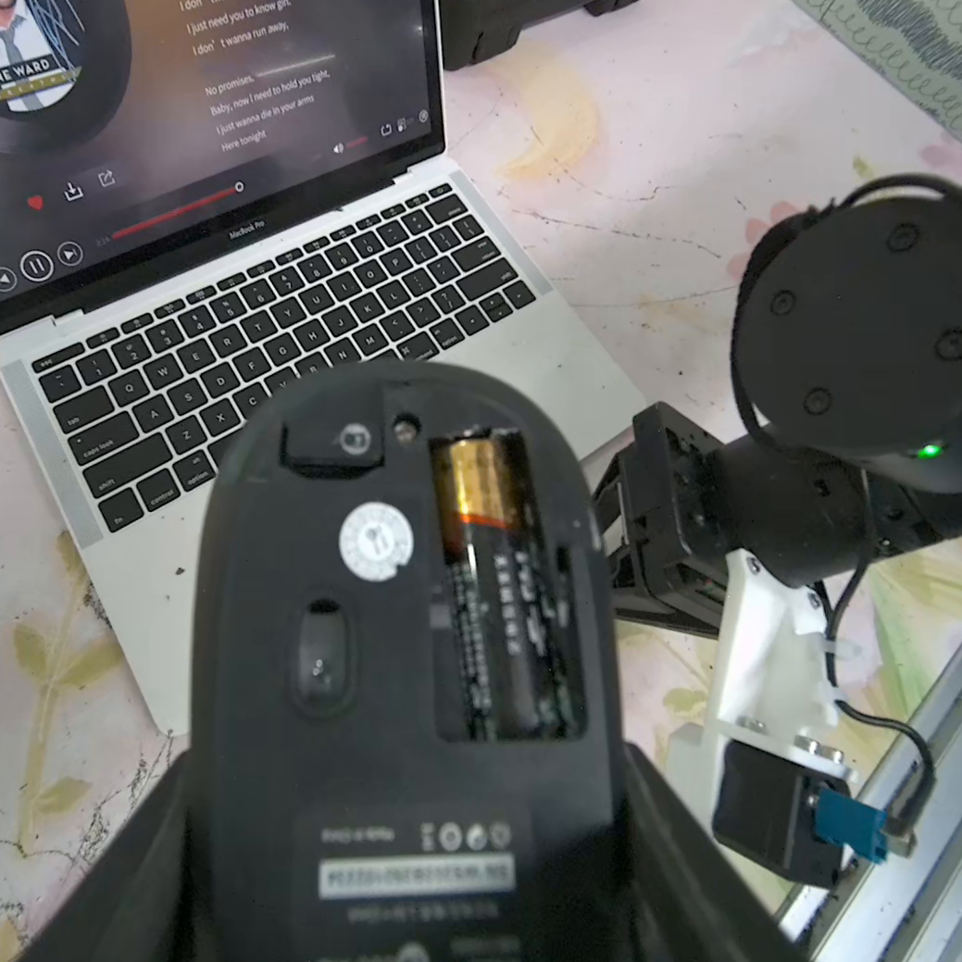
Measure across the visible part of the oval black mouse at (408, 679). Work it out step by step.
Actual span: about 5.6 cm
Edge pixels: (191, 679), (618, 679)
Span in the image = 618 - 191 = 427 px
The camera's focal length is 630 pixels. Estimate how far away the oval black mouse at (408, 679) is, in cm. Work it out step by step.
Distance = focal length * actual span / span in the image = 630 * 5.6 / 427 = 8.3 cm
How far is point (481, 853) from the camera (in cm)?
7.5
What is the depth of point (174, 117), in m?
0.327
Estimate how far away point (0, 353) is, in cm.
32.5
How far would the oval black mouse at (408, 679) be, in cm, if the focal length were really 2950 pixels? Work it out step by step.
Distance = focal length * actual span / span in the image = 2950 * 5.6 / 427 = 38.7 cm
